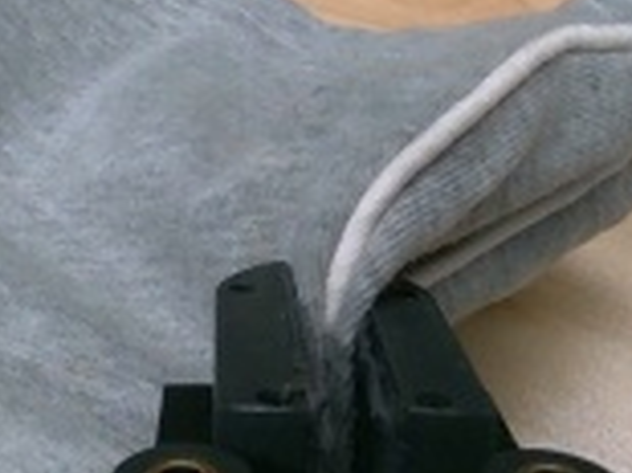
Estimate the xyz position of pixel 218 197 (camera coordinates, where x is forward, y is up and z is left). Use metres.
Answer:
(0.134, 0.006, 0.015)

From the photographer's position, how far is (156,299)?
0.13 m

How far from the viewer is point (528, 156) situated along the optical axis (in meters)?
0.10

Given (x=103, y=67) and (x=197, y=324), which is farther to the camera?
(x=103, y=67)

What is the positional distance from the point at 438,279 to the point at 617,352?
0.06 meters

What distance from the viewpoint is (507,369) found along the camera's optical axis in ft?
0.52

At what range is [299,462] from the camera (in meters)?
0.07

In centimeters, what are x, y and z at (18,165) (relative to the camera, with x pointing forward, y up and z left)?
(16.1, 1.3, 5.5)

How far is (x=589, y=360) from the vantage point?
0.16 m

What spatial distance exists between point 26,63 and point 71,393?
75 mm

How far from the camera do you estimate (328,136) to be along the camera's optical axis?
124mm

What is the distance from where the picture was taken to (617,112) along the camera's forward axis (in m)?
0.10

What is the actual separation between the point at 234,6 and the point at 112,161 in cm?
5.0

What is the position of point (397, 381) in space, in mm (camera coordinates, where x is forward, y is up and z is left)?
(79, -13, -7)

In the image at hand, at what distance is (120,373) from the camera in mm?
122

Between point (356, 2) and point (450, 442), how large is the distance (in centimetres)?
14.9

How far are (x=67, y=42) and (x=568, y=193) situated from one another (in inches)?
4.24

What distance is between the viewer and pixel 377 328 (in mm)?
89

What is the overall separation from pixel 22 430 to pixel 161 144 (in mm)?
56

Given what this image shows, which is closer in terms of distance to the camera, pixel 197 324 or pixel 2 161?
pixel 197 324
